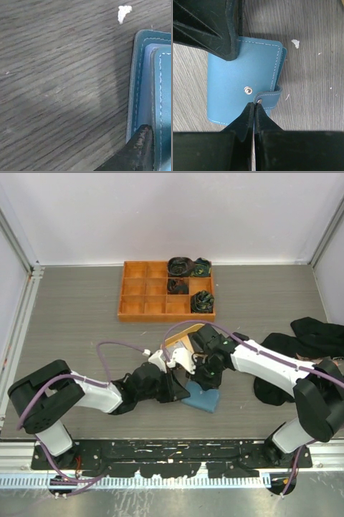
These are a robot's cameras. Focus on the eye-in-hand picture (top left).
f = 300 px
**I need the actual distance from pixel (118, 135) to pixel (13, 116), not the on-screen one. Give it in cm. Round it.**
5 cm

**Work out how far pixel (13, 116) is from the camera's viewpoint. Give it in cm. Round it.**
12 cm

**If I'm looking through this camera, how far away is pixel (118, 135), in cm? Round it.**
15 cm

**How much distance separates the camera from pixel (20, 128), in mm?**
123 mm

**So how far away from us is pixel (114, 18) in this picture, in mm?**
140 mm

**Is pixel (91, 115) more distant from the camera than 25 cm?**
Nope

